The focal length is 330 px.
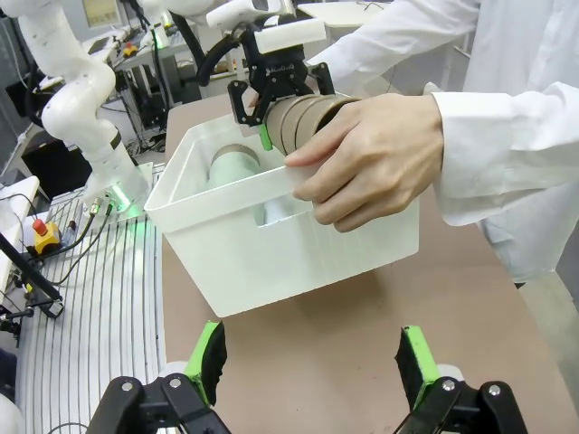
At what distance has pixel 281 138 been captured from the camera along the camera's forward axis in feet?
1.242

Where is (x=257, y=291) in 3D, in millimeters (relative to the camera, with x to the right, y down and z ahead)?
(-38, 75, 374)

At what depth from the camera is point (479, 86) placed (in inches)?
19.80

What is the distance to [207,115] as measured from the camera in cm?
90.6

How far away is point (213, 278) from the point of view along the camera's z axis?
0.350 meters

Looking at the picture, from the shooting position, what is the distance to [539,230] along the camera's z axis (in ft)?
1.543

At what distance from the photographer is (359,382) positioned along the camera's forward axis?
41.5cm

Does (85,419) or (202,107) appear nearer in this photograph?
(85,419)

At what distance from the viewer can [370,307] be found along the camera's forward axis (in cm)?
48.8

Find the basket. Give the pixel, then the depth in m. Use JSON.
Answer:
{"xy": [270, 252], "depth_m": 0.343}

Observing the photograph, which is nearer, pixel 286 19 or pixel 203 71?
pixel 286 19

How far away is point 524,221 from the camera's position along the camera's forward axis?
1.606ft

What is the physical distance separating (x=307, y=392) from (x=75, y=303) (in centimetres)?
62.8

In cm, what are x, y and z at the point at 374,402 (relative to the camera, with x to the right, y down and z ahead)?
(11.7, 24.2, 39.3)

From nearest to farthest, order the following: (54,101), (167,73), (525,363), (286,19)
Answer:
(286,19), (525,363), (54,101), (167,73)

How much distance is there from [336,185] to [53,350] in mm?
775

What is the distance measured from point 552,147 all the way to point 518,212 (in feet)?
1.078

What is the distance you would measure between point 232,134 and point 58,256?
2.216 feet
